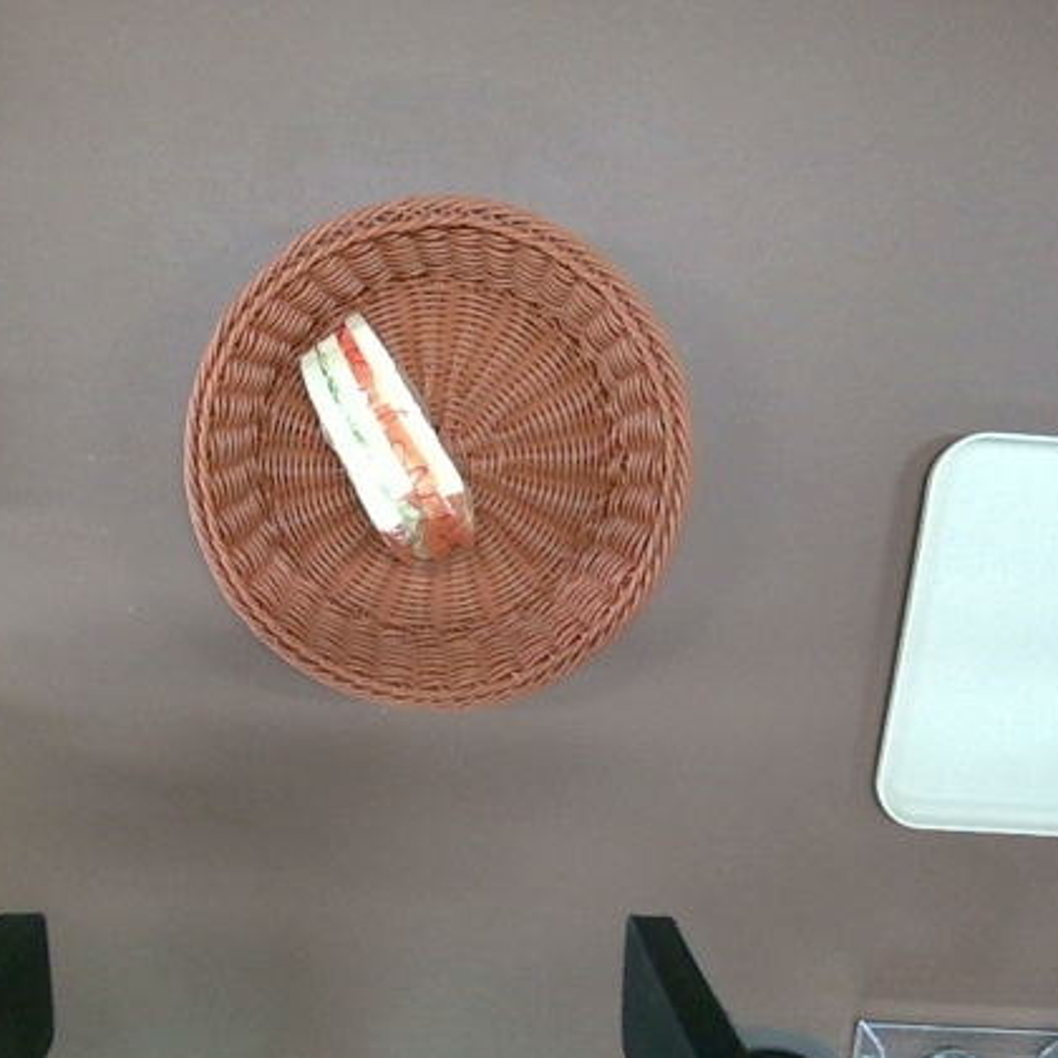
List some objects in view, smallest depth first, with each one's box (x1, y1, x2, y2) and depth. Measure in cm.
- packaged bread: [300, 315, 476, 559]; 51.0 cm
- brown wicker basket: [186, 196, 693, 708]; 60.3 cm

